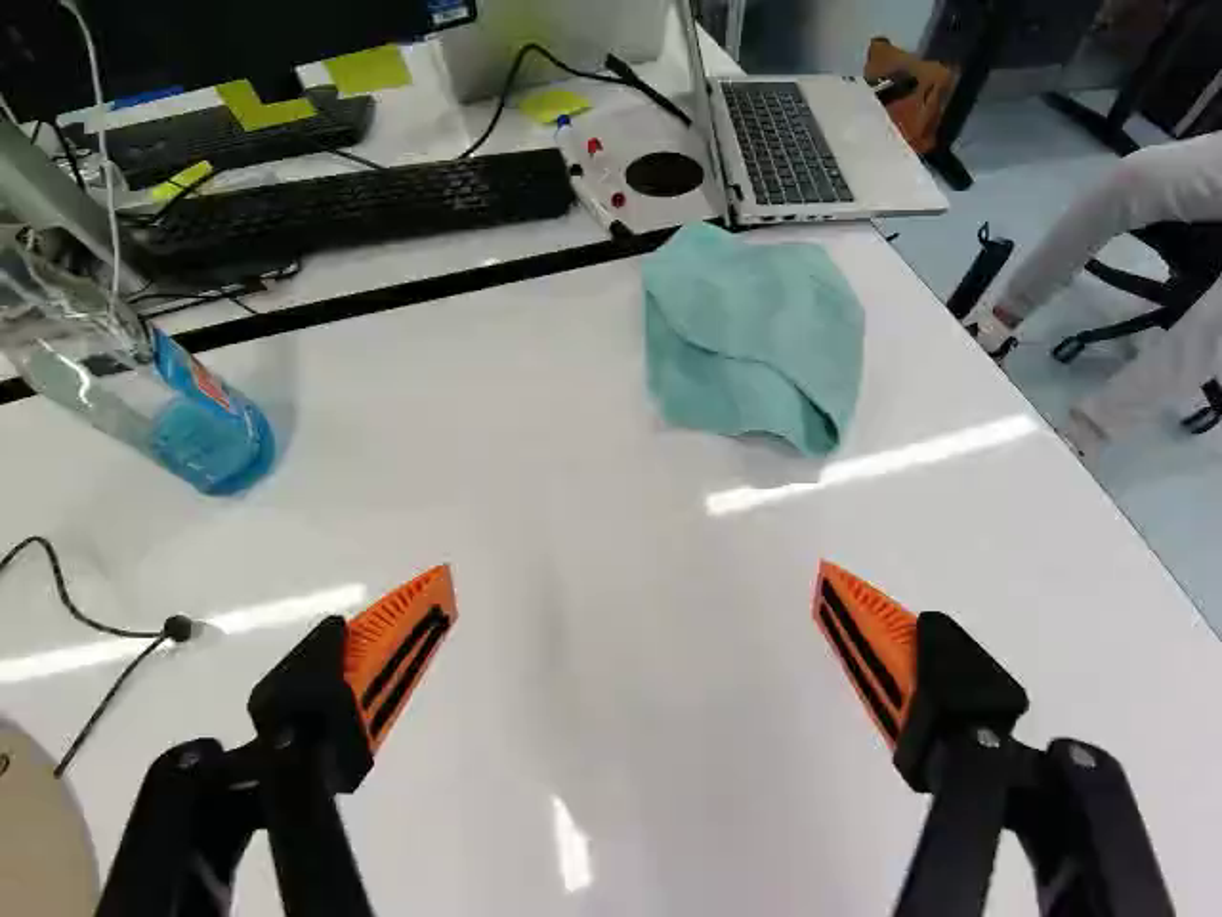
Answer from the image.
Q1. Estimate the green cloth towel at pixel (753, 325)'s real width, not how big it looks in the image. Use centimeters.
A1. 17.9 cm

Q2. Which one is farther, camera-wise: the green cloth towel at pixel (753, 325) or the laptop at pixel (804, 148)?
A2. the laptop

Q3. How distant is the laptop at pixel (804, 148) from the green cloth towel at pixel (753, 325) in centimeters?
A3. 33.0 cm

